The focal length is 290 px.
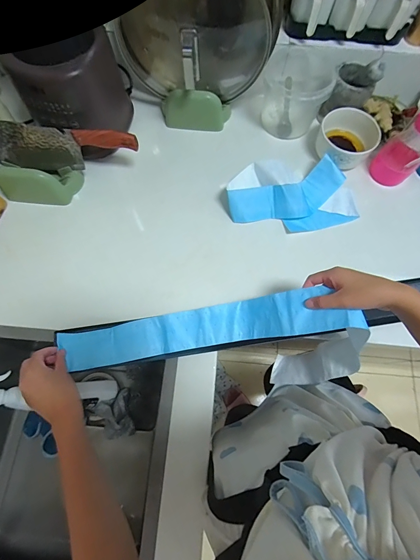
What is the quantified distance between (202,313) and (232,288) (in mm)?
100

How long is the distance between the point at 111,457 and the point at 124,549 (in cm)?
39.4

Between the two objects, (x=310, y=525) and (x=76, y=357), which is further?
(x=76, y=357)

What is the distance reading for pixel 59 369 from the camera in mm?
461

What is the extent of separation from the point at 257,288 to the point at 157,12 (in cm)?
57.5

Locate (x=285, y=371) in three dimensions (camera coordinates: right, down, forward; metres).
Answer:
(0.166, 0.199, 0.639)

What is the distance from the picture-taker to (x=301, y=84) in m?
0.685

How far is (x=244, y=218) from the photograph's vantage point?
0.615 meters

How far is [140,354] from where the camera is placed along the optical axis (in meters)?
0.520

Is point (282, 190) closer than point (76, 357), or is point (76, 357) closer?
point (76, 357)

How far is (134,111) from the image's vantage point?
72.5 centimetres

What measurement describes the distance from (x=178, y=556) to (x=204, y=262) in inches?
18.88

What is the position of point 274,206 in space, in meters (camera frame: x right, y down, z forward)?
(0.136, -0.155, 0.615)

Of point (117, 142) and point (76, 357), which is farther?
point (117, 142)

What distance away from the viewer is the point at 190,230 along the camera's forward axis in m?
0.636

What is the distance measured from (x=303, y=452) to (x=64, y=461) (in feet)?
0.989

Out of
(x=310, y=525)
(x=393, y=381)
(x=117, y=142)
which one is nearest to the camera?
(x=310, y=525)

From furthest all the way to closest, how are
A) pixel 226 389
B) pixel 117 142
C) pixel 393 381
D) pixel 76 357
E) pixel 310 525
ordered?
pixel 393 381 → pixel 226 389 → pixel 117 142 → pixel 76 357 → pixel 310 525

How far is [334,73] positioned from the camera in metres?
0.594

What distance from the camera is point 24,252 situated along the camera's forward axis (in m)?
0.575

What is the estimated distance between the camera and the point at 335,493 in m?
0.213

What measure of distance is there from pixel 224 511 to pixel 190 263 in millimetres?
416

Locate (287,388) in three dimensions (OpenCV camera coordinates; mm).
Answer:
(161, 224, 605)
